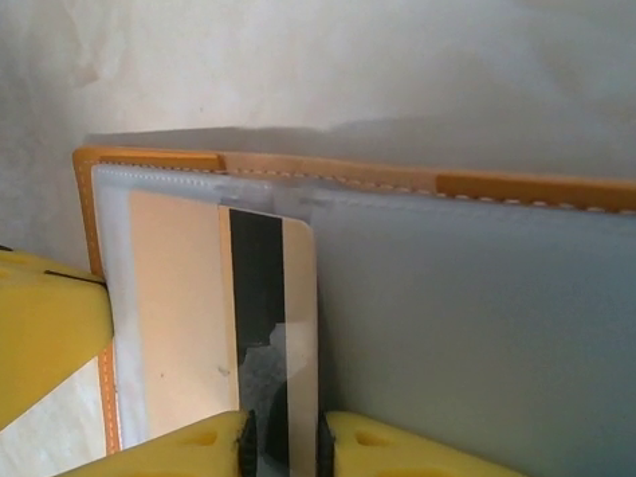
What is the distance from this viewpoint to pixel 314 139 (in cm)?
8.9

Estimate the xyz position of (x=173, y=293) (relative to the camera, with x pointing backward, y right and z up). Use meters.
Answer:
(-0.111, -0.031, -0.012)

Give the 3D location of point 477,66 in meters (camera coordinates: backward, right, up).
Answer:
(-0.070, 0.021, 0.023)

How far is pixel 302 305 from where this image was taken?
3.37 inches

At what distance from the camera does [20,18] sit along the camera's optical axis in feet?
0.456

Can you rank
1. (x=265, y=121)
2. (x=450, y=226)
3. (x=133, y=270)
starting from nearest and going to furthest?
1. (x=450, y=226)
2. (x=265, y=121)
3. (x=133, y=270)

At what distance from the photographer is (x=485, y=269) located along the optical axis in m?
0.068

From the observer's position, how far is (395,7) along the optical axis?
0.075 meters

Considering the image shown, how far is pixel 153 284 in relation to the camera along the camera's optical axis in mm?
116

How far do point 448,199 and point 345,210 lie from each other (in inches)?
0.61

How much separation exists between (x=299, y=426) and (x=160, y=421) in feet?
0.172

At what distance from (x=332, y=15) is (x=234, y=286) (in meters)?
0.049

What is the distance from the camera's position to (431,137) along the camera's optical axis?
0.251 feet

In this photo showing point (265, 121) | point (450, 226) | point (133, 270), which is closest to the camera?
point (450, 226)

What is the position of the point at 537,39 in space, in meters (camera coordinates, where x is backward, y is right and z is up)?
(-0.065, 0.027, 0.024)

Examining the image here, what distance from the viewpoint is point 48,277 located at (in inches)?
4.79

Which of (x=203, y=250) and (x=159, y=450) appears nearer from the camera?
(x=159, y=450)

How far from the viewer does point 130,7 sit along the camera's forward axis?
0.361ft

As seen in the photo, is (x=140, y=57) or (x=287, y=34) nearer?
(x=287, y=34)

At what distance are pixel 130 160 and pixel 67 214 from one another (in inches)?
1.59

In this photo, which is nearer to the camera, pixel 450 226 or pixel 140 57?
pixel 450 226

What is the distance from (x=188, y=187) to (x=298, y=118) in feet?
0.087

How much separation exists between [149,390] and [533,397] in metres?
0.093
